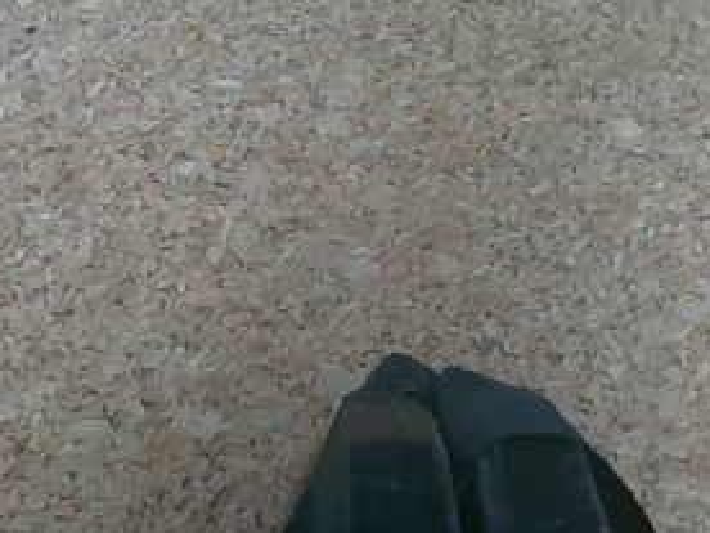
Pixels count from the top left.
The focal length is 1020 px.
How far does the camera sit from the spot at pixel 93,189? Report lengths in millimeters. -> Approximately 117 millimeters.
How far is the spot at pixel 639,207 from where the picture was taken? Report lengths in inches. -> Approximately 4.6 inches.
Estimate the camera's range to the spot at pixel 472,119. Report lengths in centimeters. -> Approximately 12.4 centimeters.
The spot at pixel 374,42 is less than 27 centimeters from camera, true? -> Yes.
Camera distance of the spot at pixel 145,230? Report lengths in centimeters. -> Approximately 11.5 centimeters.
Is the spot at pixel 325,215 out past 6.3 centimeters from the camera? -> Yes.
